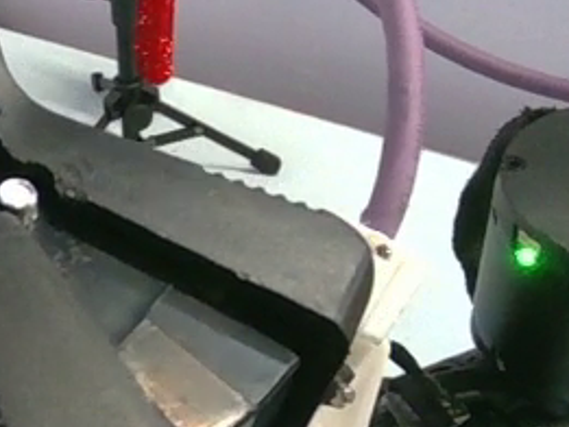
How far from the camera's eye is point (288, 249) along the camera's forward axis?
0.309 feet

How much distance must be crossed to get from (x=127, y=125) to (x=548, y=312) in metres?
0.524

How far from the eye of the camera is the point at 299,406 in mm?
99

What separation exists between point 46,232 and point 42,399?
2.5cm

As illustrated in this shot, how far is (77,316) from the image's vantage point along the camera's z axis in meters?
0.075

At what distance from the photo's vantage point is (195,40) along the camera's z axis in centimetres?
88.3

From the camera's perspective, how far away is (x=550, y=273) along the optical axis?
0.213m

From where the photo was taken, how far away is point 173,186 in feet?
0.309

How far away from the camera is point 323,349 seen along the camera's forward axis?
93 millimetres

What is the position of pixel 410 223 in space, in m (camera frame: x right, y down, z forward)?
(0.084, 0.009, 0.703)

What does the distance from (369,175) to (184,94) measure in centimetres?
18.2

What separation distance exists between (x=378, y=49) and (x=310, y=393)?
0.735 meters

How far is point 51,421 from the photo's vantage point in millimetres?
69

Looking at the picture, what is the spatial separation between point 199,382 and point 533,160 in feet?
0.513

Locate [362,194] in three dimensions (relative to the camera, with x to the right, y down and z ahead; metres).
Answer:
(0.053, -0.012, 0.724)

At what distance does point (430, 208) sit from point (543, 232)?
0.508 m

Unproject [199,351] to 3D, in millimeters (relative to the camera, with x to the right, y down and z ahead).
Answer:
(-8, 13, 87)

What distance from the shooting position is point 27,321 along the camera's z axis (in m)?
0.073
